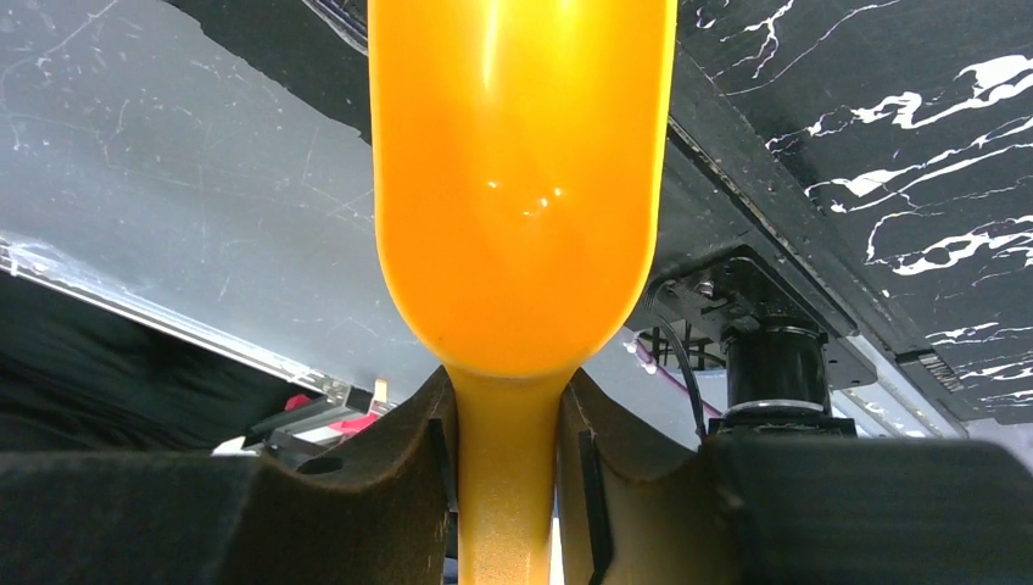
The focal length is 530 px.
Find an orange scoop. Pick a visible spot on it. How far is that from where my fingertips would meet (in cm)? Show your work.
Where the fingertips would meet: at (510, 365), depth ≈ 14.9 cm
Orange scoop: at (521, 84), depth ≈ 9.5 cm
Ahead = object depth - fingertip depth = 9.5 - 14.9 = -5.4 cm
Right of the fingertips ≈ 0.3 cm
Down from the fingertips ≈ -5.7 cm
Total distance = √(ahead² + right² + down²) = √((-5.4)² + 0.3² + (-5.7)²) = 7.9 cm
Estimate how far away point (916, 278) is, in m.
0.300
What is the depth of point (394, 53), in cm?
10.0
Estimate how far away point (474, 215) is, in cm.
10.3
